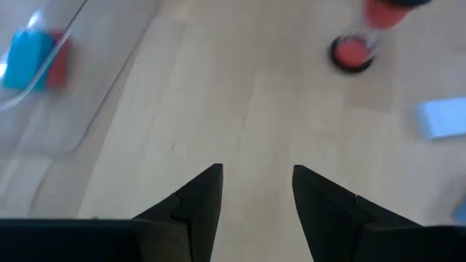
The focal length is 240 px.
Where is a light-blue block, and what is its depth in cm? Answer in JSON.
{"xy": [440, 113], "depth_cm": 21.6}
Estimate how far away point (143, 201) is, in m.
0.226
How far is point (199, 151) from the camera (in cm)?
23.7
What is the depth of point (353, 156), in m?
0.226
